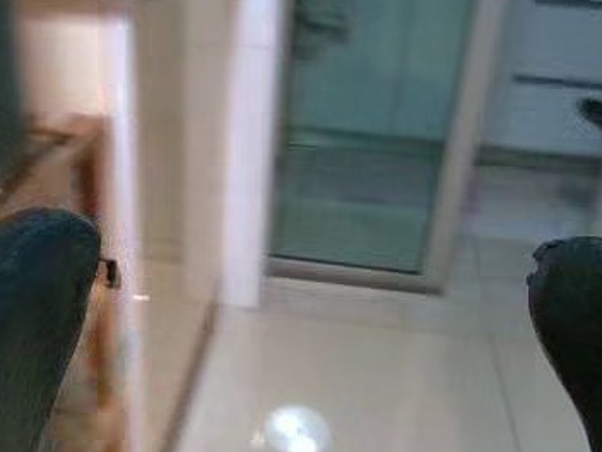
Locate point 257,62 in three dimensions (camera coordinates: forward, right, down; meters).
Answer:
(1.161, -0.075, -0.278)

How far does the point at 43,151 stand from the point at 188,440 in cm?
66.4

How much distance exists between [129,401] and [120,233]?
0.774ft

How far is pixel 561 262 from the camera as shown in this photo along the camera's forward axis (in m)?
0.097

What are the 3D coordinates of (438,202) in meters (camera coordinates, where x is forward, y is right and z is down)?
(1.441, 0.280, -0.049)

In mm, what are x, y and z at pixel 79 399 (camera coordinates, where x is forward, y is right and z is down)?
(775, -248, 193)

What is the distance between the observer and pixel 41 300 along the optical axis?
0.080m

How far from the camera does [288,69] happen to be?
50.78 inches

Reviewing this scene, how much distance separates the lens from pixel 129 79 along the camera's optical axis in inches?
25.75

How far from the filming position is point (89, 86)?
646 millimetres

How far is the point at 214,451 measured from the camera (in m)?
1.093

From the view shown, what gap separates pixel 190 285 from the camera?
106.5cm

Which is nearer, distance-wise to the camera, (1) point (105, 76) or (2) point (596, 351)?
(2) point (596, 351)

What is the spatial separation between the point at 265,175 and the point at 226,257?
0.195m

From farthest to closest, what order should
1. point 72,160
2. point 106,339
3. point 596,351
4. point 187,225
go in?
point 187,225 > point 106,339 > point 72,160 > point 596,351

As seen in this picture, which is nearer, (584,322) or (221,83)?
(584,322)

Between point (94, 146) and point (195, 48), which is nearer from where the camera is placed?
point (94, 146)

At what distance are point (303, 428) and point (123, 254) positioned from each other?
533mm

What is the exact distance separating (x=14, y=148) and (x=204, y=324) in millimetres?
768

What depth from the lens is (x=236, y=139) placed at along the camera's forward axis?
4.040ft

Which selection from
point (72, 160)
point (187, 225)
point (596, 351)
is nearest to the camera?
point (596, 351)

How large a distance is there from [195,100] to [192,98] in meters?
0.013

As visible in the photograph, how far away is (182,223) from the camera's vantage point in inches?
37.60
